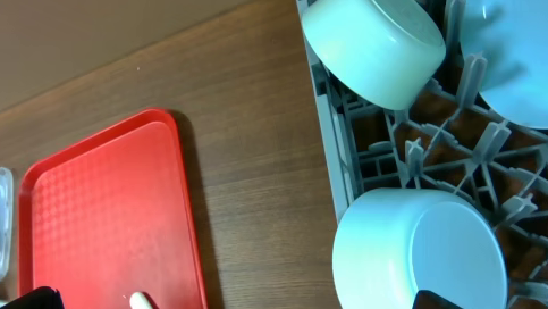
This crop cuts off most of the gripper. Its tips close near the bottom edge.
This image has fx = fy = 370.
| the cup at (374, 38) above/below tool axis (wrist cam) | up: 2 inches |
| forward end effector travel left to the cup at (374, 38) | 8 inches |
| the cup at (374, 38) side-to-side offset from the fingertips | right: 4 inches |
